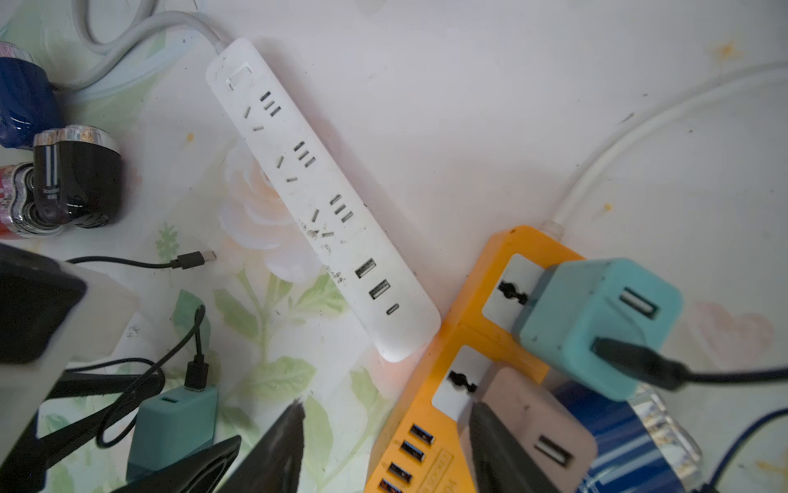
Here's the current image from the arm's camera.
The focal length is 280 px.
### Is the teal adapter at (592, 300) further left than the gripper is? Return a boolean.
False

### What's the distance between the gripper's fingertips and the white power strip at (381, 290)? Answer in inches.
Estimated at 2.8 inches.

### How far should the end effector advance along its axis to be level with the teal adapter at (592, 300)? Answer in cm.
1.5 centimetres more.

